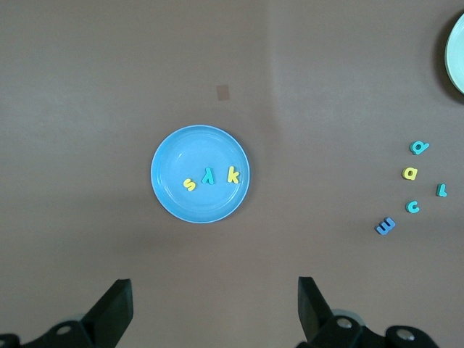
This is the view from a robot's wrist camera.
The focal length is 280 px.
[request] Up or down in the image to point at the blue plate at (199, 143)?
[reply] up
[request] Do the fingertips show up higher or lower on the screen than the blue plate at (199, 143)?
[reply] lower
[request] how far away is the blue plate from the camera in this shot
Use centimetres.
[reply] 57.0 cm
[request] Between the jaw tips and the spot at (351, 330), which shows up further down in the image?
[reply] the spot at (351, 330)
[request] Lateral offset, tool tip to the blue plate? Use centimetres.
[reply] left: 6.2 cm
